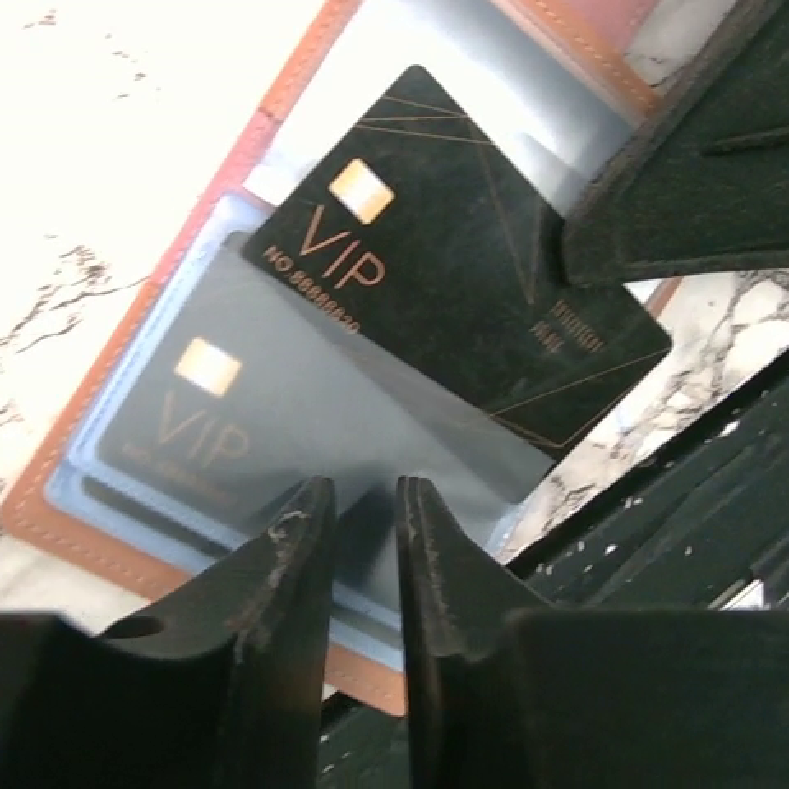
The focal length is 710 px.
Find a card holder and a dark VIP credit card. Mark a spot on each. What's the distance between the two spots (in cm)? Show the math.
Card holder: at (530, 66), depth ≈ 16.6 cm
Dark VIP credit card: at (410, 237), depth ≈ 15.3 cm
Difference in the image plane ≈ 5.2 cm
Depth difference = 16.6 - 15.3 = 1.3 cm
Straight-line distance = sqrt(difference in the image plane^2 + depth difference^2) = sqrt(5.2^2 + 1.3^2) = 5.4 cm
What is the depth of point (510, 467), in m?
0.168
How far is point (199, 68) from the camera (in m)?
0.147
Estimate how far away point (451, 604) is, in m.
0.081
